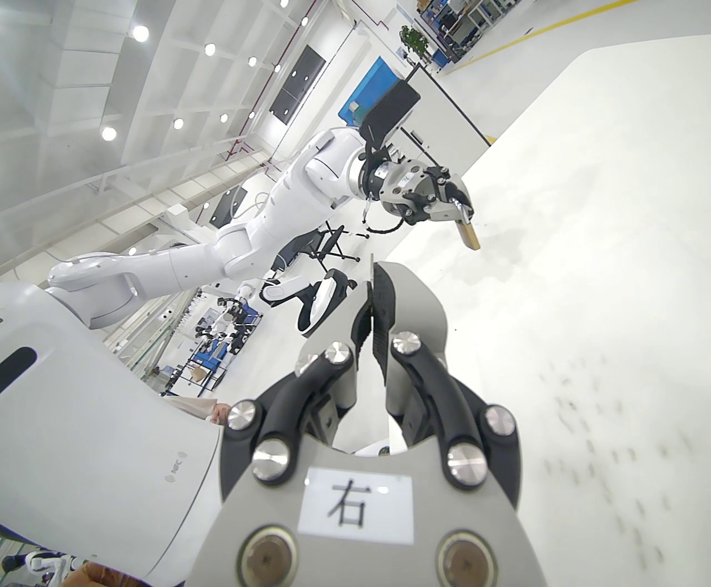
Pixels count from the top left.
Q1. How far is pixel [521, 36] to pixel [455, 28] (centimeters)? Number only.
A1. 208.5

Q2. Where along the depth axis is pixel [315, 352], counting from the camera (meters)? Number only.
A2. 0.090

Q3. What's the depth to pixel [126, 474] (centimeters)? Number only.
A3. 29.3

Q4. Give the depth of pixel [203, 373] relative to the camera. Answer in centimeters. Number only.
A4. 469.3

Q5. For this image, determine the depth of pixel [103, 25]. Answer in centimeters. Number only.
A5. 227.5

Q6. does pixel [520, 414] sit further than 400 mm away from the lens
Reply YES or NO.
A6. NO.

